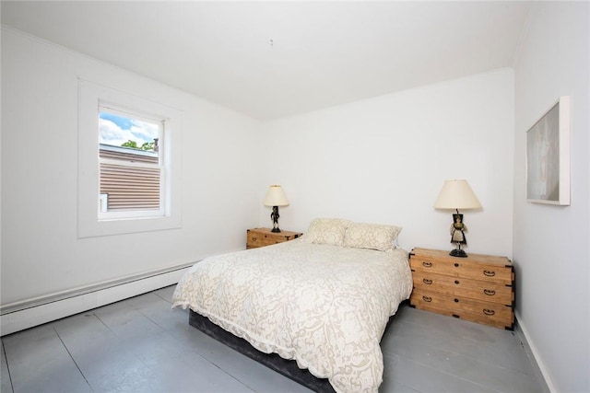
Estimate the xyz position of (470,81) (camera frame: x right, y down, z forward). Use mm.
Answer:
(1969, -1292, 2732)

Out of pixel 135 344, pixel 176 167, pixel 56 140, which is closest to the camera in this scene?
pixel 135 344

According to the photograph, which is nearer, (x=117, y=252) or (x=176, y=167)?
(x=117, y=252)

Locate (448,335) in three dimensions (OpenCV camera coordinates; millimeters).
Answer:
(1302, 1181, 2066)

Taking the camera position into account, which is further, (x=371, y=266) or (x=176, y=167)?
(x=176, y=167)

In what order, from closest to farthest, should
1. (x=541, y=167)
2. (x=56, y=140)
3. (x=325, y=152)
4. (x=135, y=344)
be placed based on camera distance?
(x=541, y=167), (x=135, y=344), (x=56, y=140), (x=325, y=152)

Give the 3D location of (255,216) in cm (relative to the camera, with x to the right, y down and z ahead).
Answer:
(-72, 37, 446)

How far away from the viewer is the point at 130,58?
98.7 inches

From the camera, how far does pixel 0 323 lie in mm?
1999

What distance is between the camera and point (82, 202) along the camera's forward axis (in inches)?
96.6

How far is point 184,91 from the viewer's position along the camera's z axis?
3.31 meters

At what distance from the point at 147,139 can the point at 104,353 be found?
237 centimetres

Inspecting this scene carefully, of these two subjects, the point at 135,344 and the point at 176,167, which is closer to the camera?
the point at 135,344

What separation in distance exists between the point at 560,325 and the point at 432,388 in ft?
2.53

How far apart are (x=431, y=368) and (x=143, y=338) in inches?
86.9

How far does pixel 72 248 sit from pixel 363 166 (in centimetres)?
346

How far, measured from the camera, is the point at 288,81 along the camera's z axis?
9.69 ft

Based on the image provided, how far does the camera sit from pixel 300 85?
120 inches

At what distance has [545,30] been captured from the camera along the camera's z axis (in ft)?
5.15

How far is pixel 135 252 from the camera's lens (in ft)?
9.36

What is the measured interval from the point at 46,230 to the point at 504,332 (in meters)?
4.21

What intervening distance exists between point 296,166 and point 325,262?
7.38ft

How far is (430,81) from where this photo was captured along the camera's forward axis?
2.88 metres
